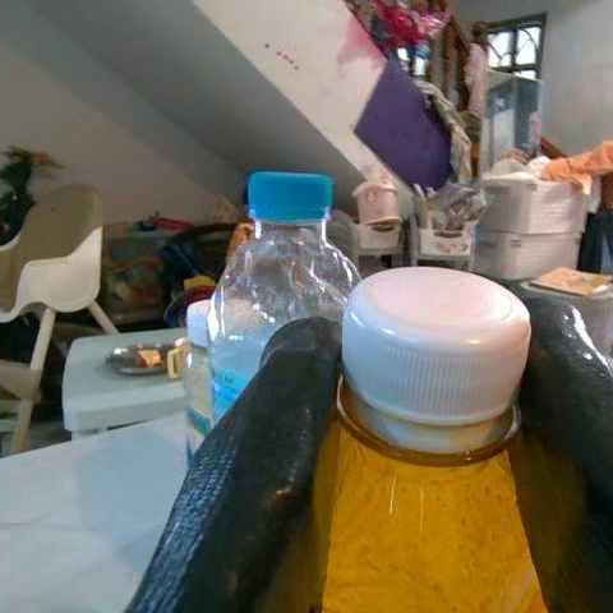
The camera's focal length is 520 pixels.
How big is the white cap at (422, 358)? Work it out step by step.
Actual span ≈ 2.6 cm
Opposite edges: (343, 349), (523, 370)
Span in pixels = sqrt((523 - 343)^2 + (370 - 349)^2) = 181 px
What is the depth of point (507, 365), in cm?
7.0
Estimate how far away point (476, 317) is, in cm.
7.2
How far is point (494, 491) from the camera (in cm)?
8.0
